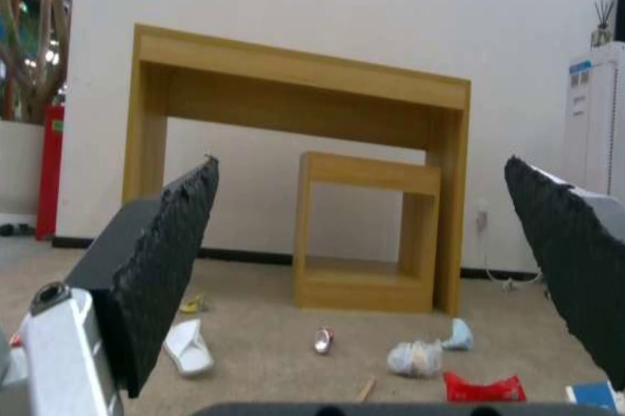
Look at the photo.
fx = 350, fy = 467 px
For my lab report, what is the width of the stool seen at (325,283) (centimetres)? 60.1 cm
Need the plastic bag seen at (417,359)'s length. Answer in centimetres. 15.2 cm
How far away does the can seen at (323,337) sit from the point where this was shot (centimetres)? 106.6 cm
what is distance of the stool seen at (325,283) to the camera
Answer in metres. 1.402 m
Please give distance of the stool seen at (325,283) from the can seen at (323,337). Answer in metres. 0.339 m
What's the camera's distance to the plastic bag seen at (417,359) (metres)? 0.978 m
